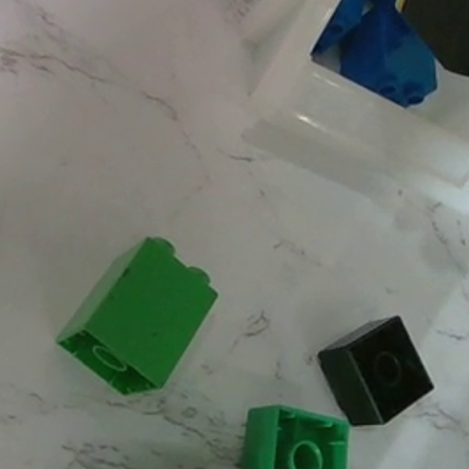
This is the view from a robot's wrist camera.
Scanning this image right to left, as in Arabic, would you reach the tipped green brick at x=137, y=315 before or after the centre?
Answer:
after
If you stood where the camera is, facing the same way, which way, left or right, would you turn your head to look straight at the small black brick at x=375, y=369?
Answer:
right
Does nudging the small black brick at x=375, y=369 on its right side, as the camera sees it, move it farther or closer, relative to the tipped green brick at x=137, y=315?
Answer:
closer
